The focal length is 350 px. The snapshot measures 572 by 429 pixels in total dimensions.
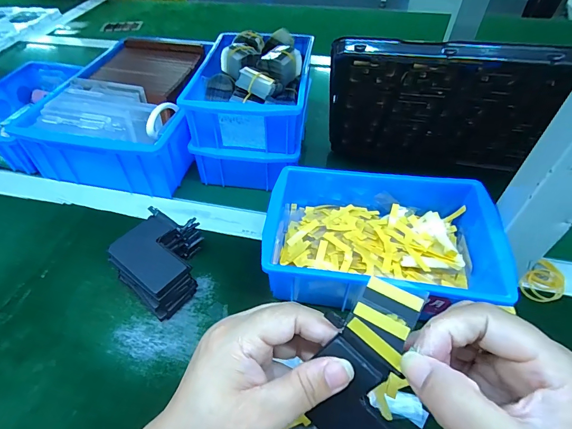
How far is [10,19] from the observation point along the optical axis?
882 millimetres

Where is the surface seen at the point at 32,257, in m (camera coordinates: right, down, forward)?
(-0.277, 0.047, 0.360)

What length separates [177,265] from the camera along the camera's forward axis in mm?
304

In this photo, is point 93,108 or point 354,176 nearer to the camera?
point 354,176

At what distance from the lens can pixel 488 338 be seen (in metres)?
0.162

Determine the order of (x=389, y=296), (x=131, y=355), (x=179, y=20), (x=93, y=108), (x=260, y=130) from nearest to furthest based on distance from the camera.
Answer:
(x=389, y=296), (x=131, y=355), (x=260, y=130), (x=93, y=108), (x=179, y=20)

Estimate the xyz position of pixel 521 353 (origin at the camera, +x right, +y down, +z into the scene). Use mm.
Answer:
(99, 59, 155)

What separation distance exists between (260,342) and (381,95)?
0.871 ft

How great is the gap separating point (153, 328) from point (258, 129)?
0.227 m

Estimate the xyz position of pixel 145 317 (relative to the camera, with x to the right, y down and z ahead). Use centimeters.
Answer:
(-13.4, 9.7, 32.1)

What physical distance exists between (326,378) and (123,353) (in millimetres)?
205

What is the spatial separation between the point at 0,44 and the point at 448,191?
0.973m

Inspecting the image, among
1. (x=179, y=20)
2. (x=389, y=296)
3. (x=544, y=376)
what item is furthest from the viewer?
(x=179, y=20)

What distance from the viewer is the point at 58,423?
25.6 cm

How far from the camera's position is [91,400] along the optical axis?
0.269 m

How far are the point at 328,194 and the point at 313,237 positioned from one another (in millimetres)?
67

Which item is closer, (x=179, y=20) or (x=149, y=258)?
(x=149, y=258)

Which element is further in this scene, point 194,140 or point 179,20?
point 179,20

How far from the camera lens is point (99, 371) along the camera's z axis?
0.928 ft

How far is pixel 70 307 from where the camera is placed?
0.323m

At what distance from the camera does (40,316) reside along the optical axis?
0.314 m

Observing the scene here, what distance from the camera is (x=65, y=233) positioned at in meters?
0.384

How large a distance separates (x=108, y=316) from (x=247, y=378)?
0.690ft
